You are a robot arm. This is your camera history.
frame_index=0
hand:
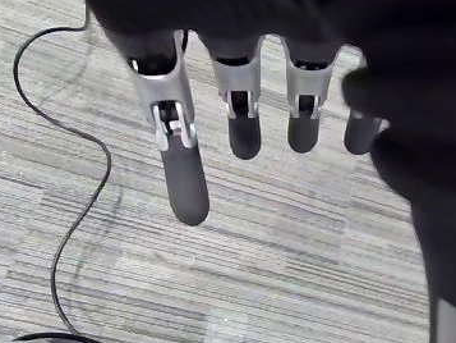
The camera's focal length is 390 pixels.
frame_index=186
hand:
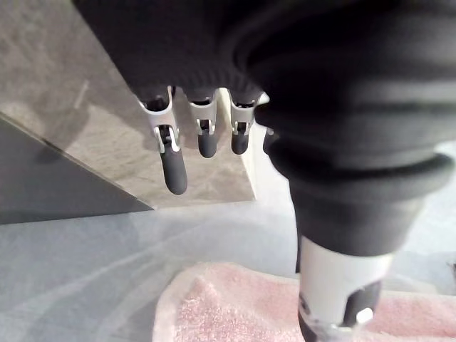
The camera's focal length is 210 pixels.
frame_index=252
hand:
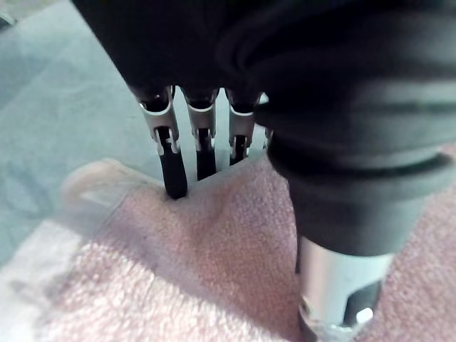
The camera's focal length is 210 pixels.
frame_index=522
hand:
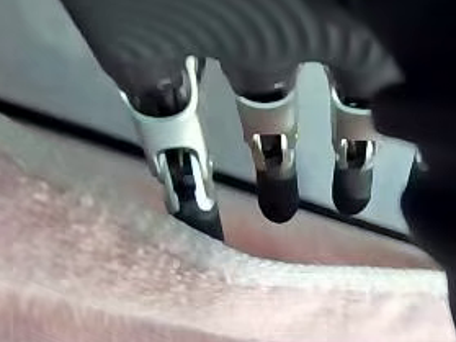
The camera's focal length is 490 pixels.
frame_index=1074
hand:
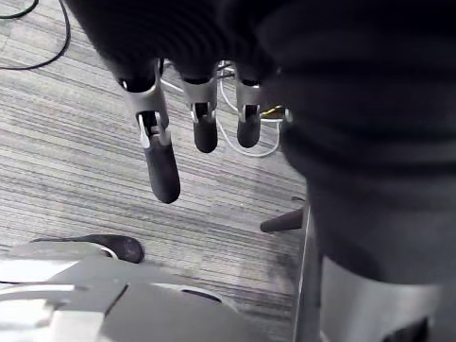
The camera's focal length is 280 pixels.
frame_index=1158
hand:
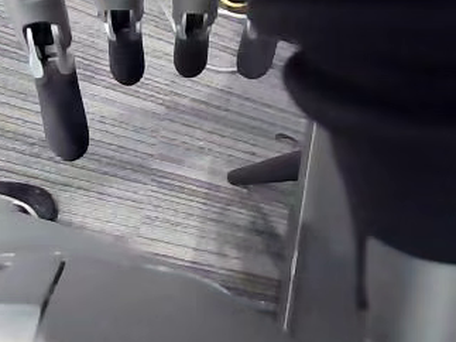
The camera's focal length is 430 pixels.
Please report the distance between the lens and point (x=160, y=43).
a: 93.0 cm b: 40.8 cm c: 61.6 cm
c
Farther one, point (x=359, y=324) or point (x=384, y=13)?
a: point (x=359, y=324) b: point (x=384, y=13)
a
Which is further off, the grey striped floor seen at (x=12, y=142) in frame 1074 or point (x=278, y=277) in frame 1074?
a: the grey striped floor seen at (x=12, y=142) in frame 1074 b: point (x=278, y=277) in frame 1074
b
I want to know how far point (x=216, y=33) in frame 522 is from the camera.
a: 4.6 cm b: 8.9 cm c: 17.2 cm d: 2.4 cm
b
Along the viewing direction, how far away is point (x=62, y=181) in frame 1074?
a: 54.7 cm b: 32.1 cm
a
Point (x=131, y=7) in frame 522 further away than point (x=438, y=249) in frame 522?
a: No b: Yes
b
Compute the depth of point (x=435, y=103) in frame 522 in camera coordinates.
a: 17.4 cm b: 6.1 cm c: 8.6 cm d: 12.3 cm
b
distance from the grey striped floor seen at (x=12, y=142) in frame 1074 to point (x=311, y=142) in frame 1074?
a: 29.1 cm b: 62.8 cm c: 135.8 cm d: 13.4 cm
b
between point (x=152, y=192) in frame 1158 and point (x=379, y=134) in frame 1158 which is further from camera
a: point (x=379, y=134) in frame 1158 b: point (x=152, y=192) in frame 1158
b
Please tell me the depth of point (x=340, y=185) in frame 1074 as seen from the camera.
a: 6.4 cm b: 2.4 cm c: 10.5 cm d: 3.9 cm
a
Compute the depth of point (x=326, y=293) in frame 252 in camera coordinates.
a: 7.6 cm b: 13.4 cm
a
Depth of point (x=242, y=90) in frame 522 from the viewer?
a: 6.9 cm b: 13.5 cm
b
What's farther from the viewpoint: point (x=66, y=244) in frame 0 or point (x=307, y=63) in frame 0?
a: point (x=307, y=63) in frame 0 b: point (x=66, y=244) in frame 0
b
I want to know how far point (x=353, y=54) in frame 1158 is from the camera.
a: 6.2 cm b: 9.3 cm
a
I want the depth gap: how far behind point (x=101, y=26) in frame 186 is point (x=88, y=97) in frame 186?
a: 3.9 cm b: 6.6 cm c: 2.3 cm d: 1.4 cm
b
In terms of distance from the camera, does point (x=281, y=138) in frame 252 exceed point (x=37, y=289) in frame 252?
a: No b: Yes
a
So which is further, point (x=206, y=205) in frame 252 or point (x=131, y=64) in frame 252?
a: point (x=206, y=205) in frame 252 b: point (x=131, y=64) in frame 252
a
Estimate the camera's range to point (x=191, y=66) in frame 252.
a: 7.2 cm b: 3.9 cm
a
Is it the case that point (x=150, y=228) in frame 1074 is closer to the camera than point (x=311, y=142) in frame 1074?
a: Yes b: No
b
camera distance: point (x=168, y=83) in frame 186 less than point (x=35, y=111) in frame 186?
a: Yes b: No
a
